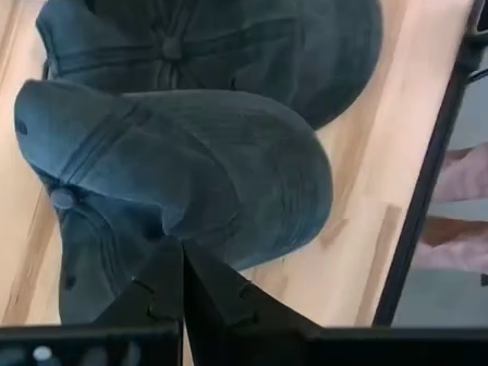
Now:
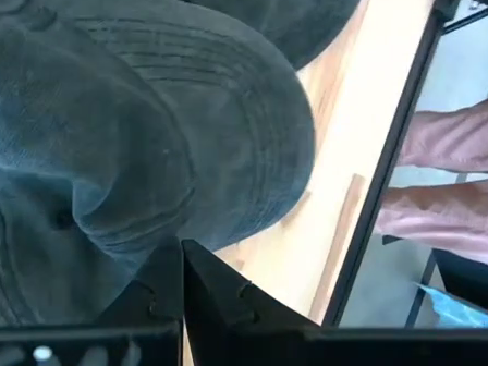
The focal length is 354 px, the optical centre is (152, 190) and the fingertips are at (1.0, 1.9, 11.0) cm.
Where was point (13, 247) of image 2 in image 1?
[121, 252]
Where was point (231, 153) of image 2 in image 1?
[266, 190]
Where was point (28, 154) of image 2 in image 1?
[135, 193]
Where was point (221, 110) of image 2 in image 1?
[258, 161]
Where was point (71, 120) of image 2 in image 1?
[160, 174]
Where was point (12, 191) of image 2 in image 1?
[120, 217]
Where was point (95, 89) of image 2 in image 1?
[173, 155]
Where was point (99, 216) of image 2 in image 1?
[179, 228]
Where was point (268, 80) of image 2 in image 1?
[291, 139]
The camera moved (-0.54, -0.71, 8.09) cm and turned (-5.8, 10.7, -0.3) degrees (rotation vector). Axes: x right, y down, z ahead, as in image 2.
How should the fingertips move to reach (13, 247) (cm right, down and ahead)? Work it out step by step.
Match in image 1: (121, 252)
Lens distortion: small
Without the rotation = (121, 252) rotated by (5.8, -10.7, 0.3) degrees = (53, 217)
Parallax in x = 53 − 13 = 40 px
Pixels from centre = 53 − 152 = -99 px
Depth = (focal length × move right − pixels from centre × move ahead) ÷ parallax = (354 × (-0.54) − (-99) × 8.09) ÷ 40 = (-191.16 − (-800.91)) ÷ 40 = 609.75 ÷ 40 = 15.2 cm
Right of the camera = (x − centre x) × depth ÷ focal length = (13 − 152) × 15.2 ÷ 354 = -6.0 cm
Down from the camera = (y − centre y) × depth ÷ focal length = (247 − 190) × 15.2 ÷ 354 = 2.4 cm
Offset = (right, down, depth) − fingertips = (-6.0, 2.4, 15.2) − (1.0, 1.9, 11.0) = (-7.0, 0.5, 4.2) cm
Between the fingers? no
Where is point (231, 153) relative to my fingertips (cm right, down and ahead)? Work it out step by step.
Match in image 1: (266, 190)
Lens distortion: small
Without the rotation = (266, 190) rotated by (5.8, -10.7, 0.3) degrees = (197, 155)
Parallax in x = 197 − 231 = -34 px
Pixels from centre = 197 − 152 = 45 px
Depth = (focal length × move right − pixels from centre × move ahead) ÷ parallax = (354 × (-0.54) − 45 × 8.09) ÷ (-34) = (-191.16 − 364.05) ÷ (-34) = -555.21 ÷ (-34) = 16.3 cm
Right of the camera = (x − centre x) × depth ÷ focal length = (231 − 152) × 16.3 ÷ 354 = 3.6 cm
Down from the camera = (y − centre y) × depth ÷ focal length = (153 − 190) × 16.3 ÷ 354 = -1.7 cm
Offset = (right, down, depth) − fingertips = (3.6, -1.7, 16.3) − (1.0, 1.9, 11.0) = (2.6, -3.6, 5.3) cm
Between the fingers? no
